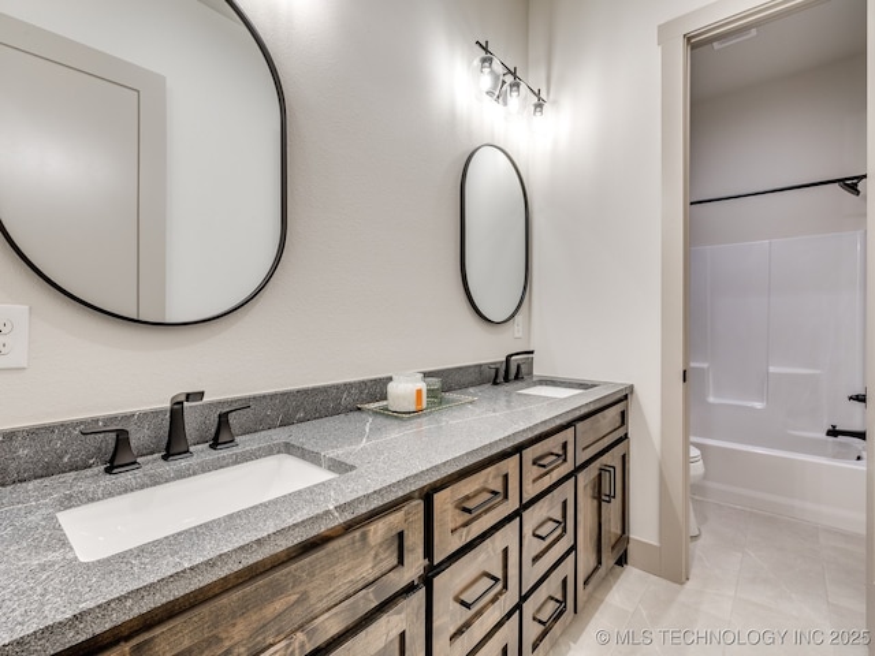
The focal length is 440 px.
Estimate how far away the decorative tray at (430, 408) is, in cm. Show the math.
Edge pixels: (360, 411), (477, 397)
Actual span ≈ 38.5 cm
Span in the image = √((477 − 360)² + (411 − 397)²) = 118 px
Distance from the camera = focal length × actual span ÷ span in the image = 440 × 38.5 ÷ 118 = 143.6 cm
